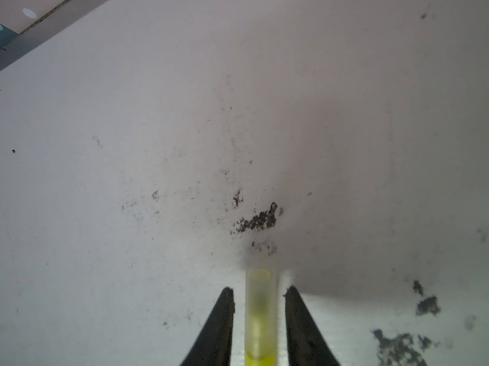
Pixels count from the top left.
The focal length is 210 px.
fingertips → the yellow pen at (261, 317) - 1 centimetre
